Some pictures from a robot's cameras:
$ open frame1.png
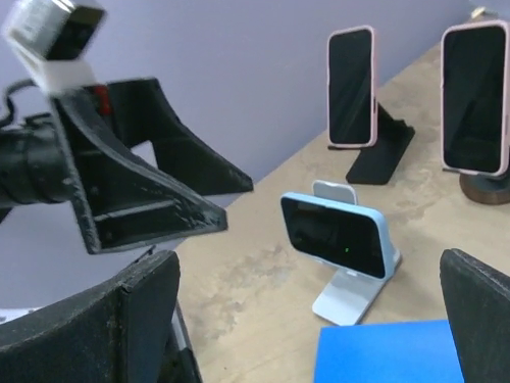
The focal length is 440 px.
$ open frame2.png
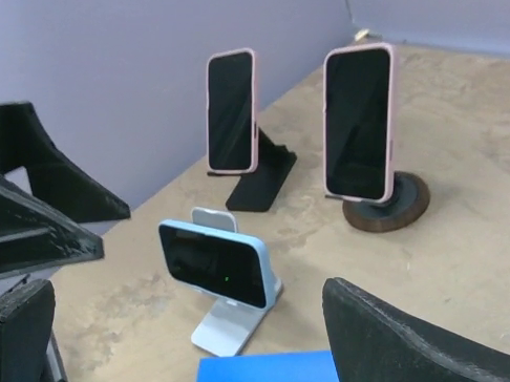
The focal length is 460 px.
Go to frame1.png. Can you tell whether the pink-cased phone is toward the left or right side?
right
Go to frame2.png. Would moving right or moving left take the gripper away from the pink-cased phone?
left
